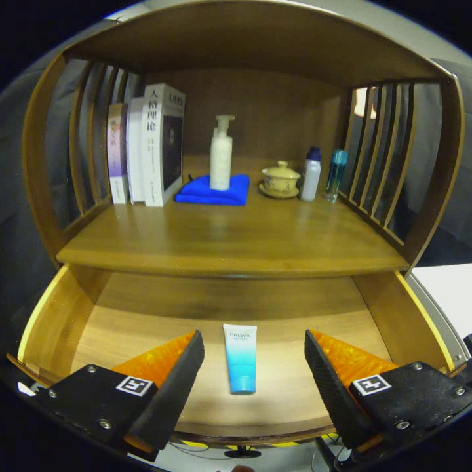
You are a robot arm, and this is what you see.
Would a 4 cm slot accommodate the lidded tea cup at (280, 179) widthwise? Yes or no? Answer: No
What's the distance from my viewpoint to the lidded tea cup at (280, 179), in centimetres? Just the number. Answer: 41.5
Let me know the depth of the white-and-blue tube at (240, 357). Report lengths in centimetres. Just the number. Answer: 23.4
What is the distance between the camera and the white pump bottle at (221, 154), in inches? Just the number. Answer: 15.2
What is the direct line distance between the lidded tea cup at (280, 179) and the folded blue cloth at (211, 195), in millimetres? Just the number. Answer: 143
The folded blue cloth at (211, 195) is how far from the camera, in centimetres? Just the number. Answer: 39.6
